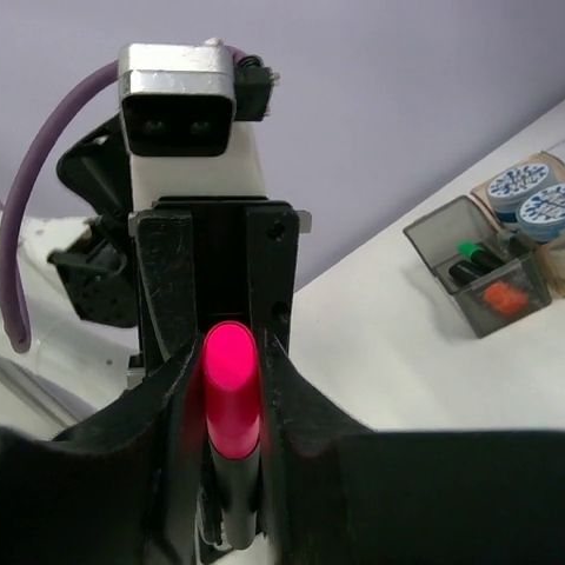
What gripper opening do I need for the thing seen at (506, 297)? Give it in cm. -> 2.5 centimetres.
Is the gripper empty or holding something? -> The gripper is holding a marker-like object with a bright pink end.
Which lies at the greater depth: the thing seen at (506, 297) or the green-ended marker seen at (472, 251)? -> The green-ended marker.
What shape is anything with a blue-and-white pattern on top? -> It is round, like a short tub or tin.
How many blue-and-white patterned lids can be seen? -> Two
